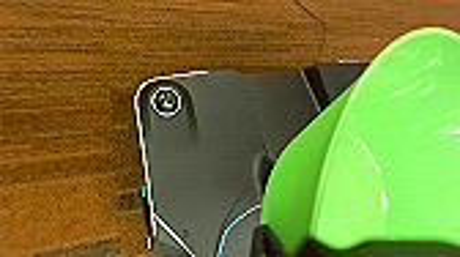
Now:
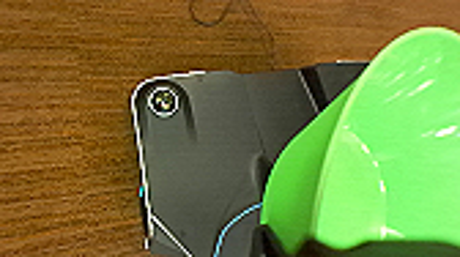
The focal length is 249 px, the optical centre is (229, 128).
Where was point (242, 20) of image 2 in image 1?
out of view
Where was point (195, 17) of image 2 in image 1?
out of view
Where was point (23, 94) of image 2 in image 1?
[20, 43]
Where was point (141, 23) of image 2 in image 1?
out of view
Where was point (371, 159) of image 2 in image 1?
moved
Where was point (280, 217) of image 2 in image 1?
on the gripper
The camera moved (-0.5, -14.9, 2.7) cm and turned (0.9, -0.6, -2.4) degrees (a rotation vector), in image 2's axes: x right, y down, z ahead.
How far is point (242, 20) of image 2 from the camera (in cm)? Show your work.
In image 1: out of view, so can't triangulate
Depth ≈ 80.7 cm
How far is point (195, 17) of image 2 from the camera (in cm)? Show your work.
In image 1: out of view, so can't triangulate
Depth ≈ 79.1 cm
